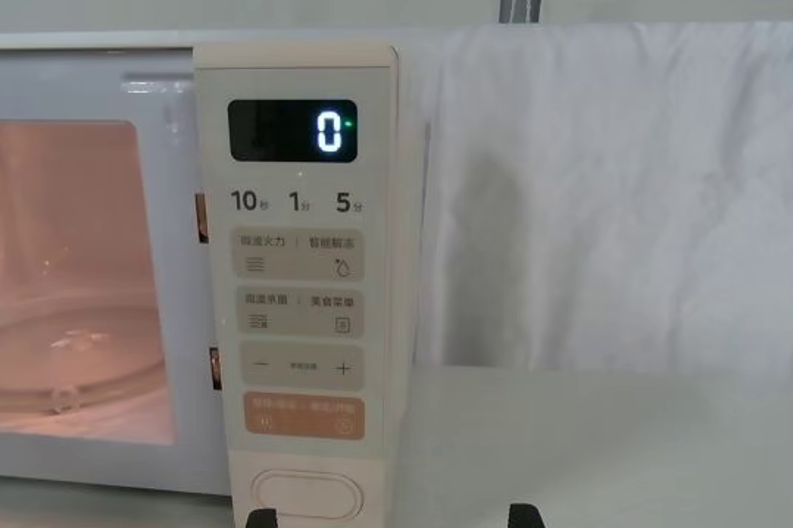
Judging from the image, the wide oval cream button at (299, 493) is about 58 mm long.
